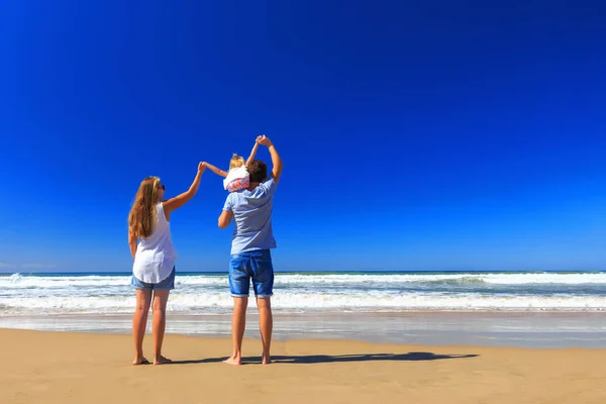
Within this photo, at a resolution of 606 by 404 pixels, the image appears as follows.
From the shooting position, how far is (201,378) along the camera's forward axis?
2.65 metres

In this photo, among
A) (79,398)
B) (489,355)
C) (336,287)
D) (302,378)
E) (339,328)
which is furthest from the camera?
(336,287)

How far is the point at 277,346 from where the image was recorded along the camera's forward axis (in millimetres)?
4199

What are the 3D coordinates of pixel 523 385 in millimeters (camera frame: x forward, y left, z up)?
(2551, -1495, -1242)

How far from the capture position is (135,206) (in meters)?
3.19

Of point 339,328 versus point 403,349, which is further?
point 339,328

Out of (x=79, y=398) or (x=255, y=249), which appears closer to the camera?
(x=79, y=398)

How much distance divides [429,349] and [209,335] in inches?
112

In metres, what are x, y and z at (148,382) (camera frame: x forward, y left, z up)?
(2.57, 1.05, -1.23)

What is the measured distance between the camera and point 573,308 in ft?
27.4

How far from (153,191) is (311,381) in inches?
77.7

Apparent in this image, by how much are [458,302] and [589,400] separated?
306 inches

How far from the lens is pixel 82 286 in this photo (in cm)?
2025

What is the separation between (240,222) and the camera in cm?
317

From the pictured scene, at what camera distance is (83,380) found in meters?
2.64

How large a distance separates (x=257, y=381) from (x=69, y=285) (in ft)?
76.4

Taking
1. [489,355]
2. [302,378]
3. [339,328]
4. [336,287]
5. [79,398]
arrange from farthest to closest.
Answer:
[336,287]
[339,328]
[489,355]
[302,378]
[79,398]

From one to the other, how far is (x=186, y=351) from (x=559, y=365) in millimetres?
3470

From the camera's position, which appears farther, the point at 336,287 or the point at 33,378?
the point at 336,287

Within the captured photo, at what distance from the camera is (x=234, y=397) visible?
7.38ft

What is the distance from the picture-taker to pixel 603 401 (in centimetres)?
222

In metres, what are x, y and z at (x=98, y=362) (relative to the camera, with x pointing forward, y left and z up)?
(3.35, 1.82, -1.42)

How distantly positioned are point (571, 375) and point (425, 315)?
435 centimetres
